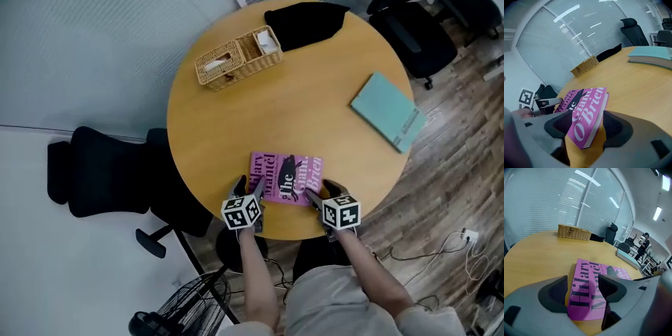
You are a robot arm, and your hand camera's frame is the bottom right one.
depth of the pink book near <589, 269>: 0.147 m
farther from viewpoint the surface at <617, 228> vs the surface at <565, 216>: the surface at <617, 228>
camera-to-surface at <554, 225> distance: 0.487 m
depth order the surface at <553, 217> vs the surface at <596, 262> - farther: the surface at <553, 217>
